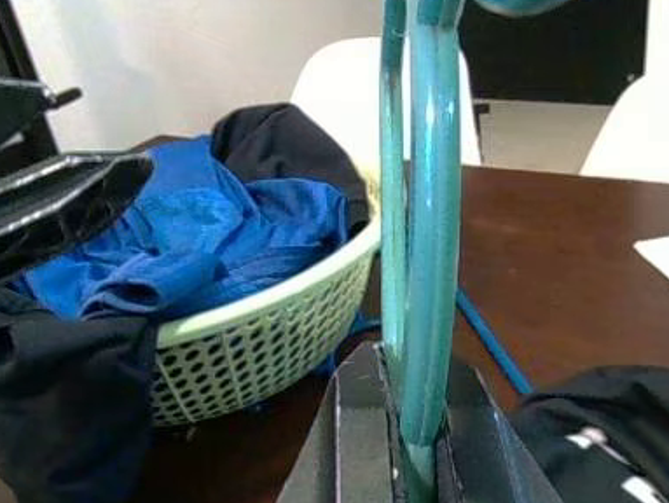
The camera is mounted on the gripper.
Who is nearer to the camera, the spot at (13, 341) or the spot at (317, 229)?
spot at (13, 341)
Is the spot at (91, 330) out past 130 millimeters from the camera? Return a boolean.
true
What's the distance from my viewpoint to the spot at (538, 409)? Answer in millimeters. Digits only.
346
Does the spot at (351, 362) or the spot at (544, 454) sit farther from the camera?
spot at (544, 454)
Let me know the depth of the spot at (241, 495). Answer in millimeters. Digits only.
351
